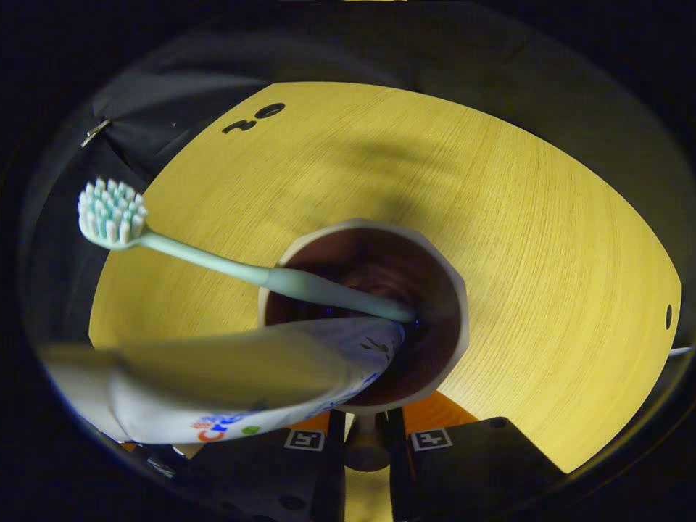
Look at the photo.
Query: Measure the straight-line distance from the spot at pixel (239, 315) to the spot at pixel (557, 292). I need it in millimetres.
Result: About 316 millimetres.
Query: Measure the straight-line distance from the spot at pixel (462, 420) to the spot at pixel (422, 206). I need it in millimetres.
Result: About 199 millimetres.
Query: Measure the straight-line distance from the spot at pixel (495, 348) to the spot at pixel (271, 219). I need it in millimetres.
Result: About 254 millimetres.
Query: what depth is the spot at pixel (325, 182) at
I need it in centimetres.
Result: 23.6 centimetres.
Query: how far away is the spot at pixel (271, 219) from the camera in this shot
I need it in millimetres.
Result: 229 millimetres.
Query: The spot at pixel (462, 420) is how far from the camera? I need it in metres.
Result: The camera is 0.065 metres from the spot at pixel (462, 420).
